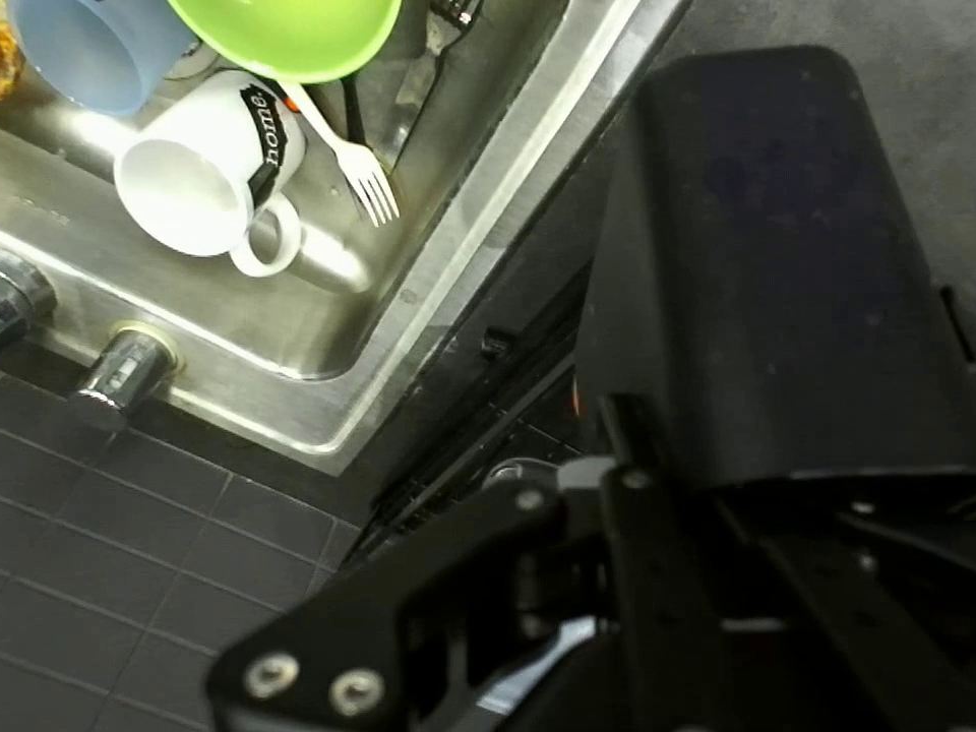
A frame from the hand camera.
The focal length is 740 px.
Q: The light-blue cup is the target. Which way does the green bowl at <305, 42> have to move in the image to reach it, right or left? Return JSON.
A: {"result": "left"}
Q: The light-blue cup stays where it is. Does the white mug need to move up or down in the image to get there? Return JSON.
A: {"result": "up"}
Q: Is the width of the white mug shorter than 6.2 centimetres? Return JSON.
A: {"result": false}
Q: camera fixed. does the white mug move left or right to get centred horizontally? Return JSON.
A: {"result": "right"}
